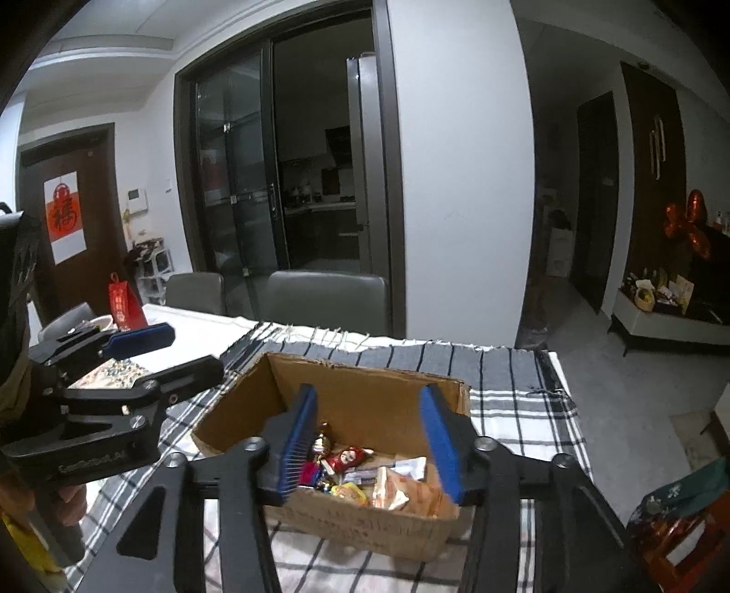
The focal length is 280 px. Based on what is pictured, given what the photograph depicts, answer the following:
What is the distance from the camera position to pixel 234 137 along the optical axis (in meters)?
1.356

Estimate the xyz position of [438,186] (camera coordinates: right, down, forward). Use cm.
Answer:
(30.0, -55.6, 110.9)

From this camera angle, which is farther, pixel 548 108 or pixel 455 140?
pixel 548 108

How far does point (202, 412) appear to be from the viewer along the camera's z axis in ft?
1.380

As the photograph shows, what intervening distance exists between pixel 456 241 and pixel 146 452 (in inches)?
50.46

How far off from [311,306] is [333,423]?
418mm

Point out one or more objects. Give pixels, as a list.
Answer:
- red bag (122, 305)

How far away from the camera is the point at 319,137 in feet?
10.071

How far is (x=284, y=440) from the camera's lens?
0.283ft

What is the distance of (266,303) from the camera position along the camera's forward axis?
75.4 cm

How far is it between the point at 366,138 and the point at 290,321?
3.625ft

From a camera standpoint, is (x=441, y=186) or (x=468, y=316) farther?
(x=468, y=316)

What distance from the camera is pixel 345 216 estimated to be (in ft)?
10.864

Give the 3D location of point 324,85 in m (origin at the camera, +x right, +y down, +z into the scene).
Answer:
(-0.560, -2.875, 2.650)

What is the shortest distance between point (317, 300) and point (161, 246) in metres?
1.902

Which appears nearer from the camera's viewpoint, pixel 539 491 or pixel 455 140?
pixel 539 491

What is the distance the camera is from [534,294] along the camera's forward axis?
2043 mm

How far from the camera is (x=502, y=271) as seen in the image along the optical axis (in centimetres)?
119.1
